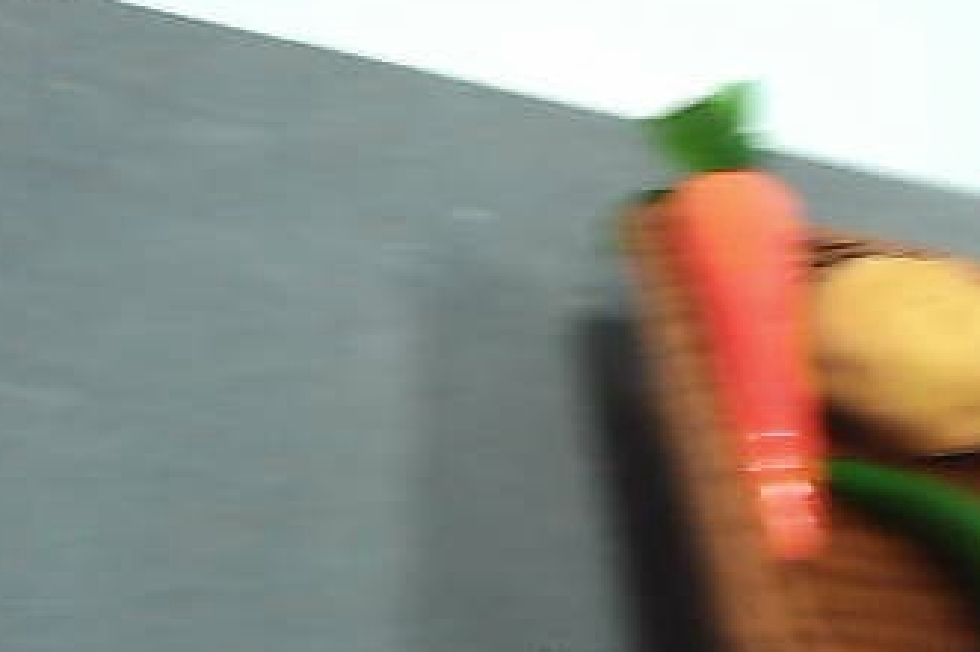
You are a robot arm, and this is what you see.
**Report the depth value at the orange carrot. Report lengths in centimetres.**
That's 42.6 centimeters.

